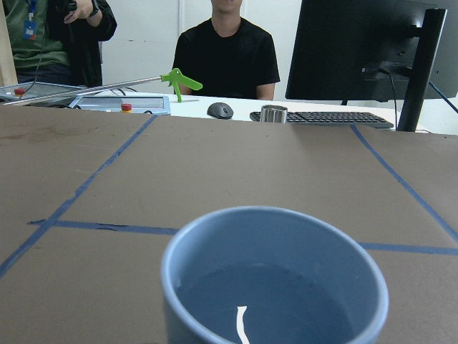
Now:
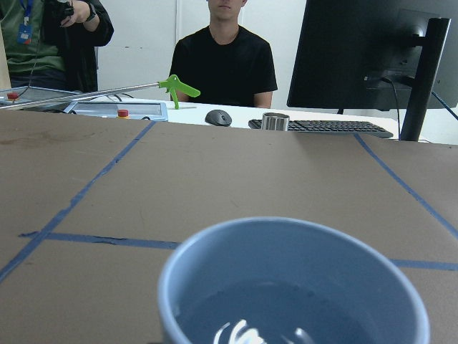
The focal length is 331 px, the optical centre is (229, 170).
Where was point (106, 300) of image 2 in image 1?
[108, 279]
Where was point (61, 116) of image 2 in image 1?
[66, 111]
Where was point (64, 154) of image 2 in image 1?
[69, 148]
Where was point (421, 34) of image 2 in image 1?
[418, 25]
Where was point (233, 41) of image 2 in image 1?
[235, 33]
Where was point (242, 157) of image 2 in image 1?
[239, 149]
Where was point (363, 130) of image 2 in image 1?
[363, 120]
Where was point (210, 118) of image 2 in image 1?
[212, 111]
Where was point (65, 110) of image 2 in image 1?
[70, 105]
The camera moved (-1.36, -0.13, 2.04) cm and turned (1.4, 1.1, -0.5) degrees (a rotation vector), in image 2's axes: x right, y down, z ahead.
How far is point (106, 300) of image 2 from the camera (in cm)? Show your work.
In image 1: (108, 279)
Lens distortion: small
With the camera's turn undone = (108, 279) rotated by (-1.4, -1.1, 0.5) degrees = (99, 288)
Shift in y = 288 − 300 = -12 px
Pixels from centre = 288 − 170 = 118 px
Depth = (focal length × move down − pixels from centre × move ahead) ÷ shift = (331 × (-0.13) − 118 × 2.04) ÷ (-12) = (-43.03 − 240.72) ÷ (-12) = -283.75 ÷ (-12) = 23.6 cm
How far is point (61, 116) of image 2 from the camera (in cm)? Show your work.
In image 1: (66, 111)
Lens distortion: small
With the camera's turn undone = (66, 111) rotated by (-1.4, -1.1, 0.5) degrees = (59, 117)
Shift in x = 59 − 61 = -2 px, too small to triangulate
Estimated depth ≈ 64.6 cm
